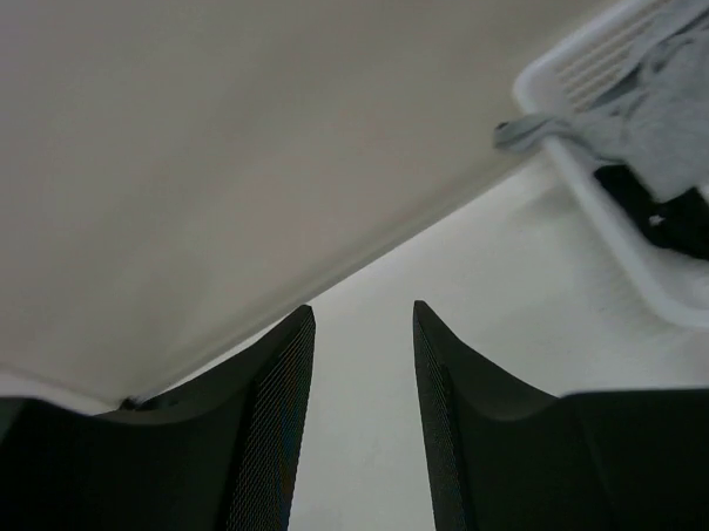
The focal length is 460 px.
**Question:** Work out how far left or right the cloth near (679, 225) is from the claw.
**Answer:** right 0.254 m

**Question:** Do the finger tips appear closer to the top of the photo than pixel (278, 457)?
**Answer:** yes

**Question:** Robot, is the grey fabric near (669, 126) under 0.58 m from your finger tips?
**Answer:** yes

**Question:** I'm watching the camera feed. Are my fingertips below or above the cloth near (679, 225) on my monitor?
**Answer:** below

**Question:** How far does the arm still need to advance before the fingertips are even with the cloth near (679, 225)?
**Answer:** 0.177 m

